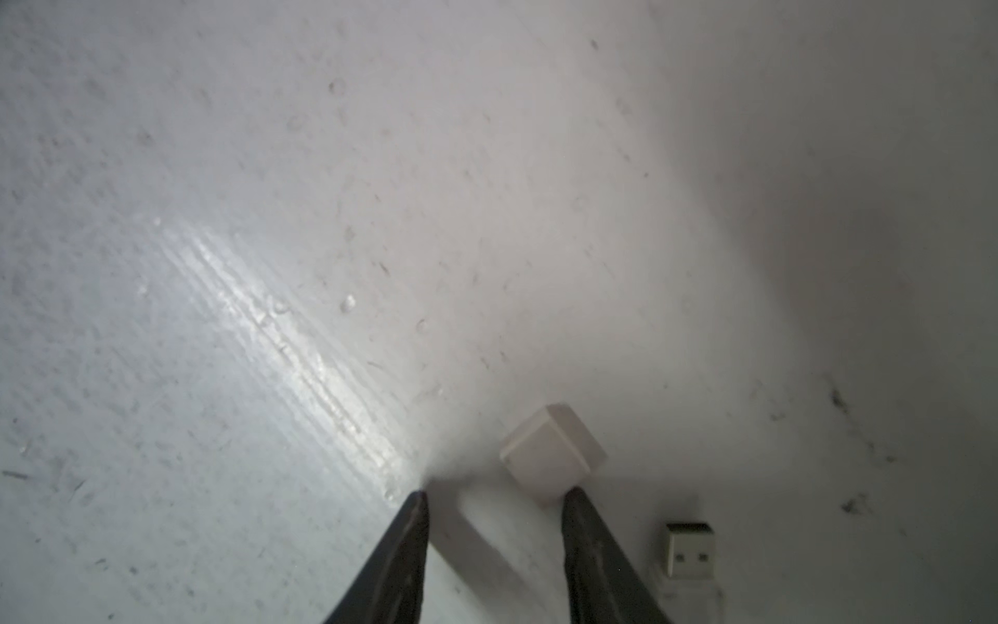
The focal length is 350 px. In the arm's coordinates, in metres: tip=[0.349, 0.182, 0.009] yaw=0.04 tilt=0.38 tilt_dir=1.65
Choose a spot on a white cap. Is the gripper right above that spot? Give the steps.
White cap: pixel (551, 454)
Spot straight below the gripper: (497, 505)
Offset right in the image ≈ 0.014 m
Offset up in the image ≈ 0.015 m
Image right, in the arm's axes = (cos(yaw), sin(yaw)) = (cos(0.04), sin(0.04)) = (0.999, 0.040)
Image up, in the arm's axes = (-sin(yaw), cos(yaw)) = (-0.040, 0.999)
Move = offset right × image right + offset up × image up = 0.014 × (0.999, 0.040) + 0.015 × (-0.040, 0.999) = (0.013, 0.016) m
Goal = tip + move = (0.349, 0.182) + (0.013, 0.016) = (0.362, 0.198) m
Distance to move = √(0.013² + 0.016²) = 0.021 m
Lined up (within 0.02 m)? 0.021 ≥ 0.02, so no
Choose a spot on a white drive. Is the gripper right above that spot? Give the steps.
White drive: pixel (690, 547)
Spot straight below the gripper: (497, 505)
Offset right in the image ≈ 0.051 m
Offset up in the image ≈ -0.007 m
Image right, in the arm's axes = (cos(yaw), sin(yaw)) = (cos(0.04), sin(0.04)) = (0.999, 0.040)
Image up, in the arm's axes = (-sin(yaw), cos(yaw)) = (-0.040, 0.999)
Move = offset right × image right + offset up × image up = 0.051 × (0.999, 0.040) + (-0.007) × (-0.040, 0.999) = (0.051, -0.005) m
Goal = tip + move = (0.349, 0.182) + (0.051, -0.005) = (0.400, 0.177) m
Distance to move = √(0.051² + (-0.005)²) = 0.051 m
Lined up (within 0.02 m)? 0.051 ≥ 0.02, so no
